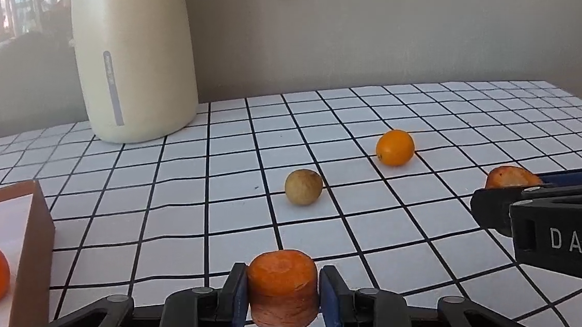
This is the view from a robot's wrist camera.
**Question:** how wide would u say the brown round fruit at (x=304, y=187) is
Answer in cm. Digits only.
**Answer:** 2.8

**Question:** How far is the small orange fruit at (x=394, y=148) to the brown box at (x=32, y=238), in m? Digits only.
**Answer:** 0.275

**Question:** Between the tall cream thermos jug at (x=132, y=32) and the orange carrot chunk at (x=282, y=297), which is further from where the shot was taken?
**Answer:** tall cream thermos jug

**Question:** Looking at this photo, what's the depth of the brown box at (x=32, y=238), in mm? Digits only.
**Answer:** 197

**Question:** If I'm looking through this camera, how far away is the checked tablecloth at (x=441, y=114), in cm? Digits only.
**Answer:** 42.2

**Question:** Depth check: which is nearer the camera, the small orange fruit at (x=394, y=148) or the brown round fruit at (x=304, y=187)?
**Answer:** brown round fruit

